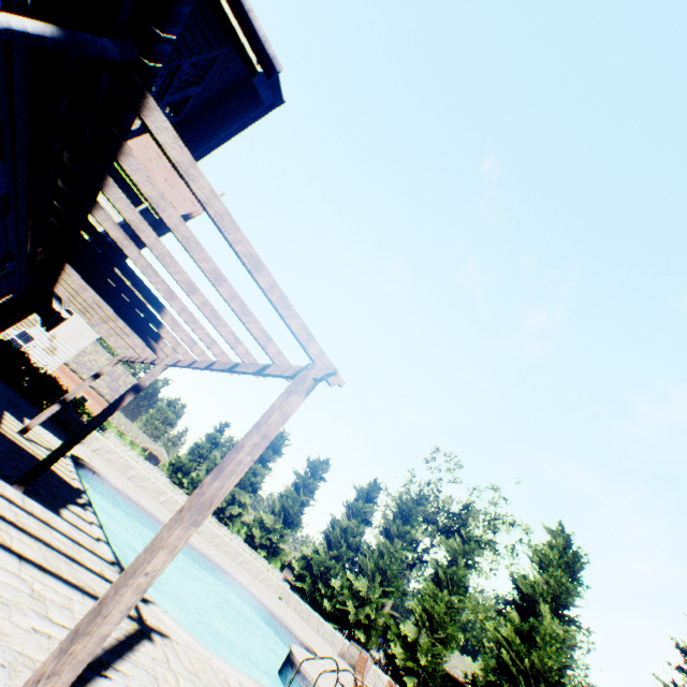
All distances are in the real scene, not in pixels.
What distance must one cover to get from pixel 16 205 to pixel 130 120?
2945 mm

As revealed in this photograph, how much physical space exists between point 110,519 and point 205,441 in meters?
39.7

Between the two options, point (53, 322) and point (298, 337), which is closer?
point (298, 337)

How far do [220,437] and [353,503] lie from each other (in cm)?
2968

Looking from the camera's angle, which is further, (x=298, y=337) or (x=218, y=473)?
(x=298, y=337)

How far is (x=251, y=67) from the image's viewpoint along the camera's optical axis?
4.25 m

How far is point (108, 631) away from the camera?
2236 millimetres

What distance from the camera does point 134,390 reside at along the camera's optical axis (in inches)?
257

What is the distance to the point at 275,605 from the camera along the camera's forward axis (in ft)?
60.7

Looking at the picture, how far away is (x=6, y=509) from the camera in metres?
4.54

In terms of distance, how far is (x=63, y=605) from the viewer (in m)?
3.54

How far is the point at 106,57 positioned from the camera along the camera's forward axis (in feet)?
7.36

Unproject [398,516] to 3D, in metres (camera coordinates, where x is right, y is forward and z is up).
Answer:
(4.52, 28.11, -14.19)

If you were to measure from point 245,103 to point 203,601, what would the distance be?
69.1ft

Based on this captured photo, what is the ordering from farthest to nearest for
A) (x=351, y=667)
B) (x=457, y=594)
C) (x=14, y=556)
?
(x=457, y=594) > (x=351, y=667) > (x=14, y=556)

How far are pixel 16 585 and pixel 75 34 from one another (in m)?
4.58

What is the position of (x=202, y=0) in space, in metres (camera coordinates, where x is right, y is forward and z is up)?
(-1.73, 4.20, 4.20)

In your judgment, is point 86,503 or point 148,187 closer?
point 148,187

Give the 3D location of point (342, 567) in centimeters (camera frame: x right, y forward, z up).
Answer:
(-5, 2895, -1886)

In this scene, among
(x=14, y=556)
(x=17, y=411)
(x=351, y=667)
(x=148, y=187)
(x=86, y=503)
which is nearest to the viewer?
(x=148, y=187)

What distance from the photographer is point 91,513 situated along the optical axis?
23.8ft

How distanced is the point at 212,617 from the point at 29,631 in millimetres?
18634

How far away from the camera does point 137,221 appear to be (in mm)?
3840
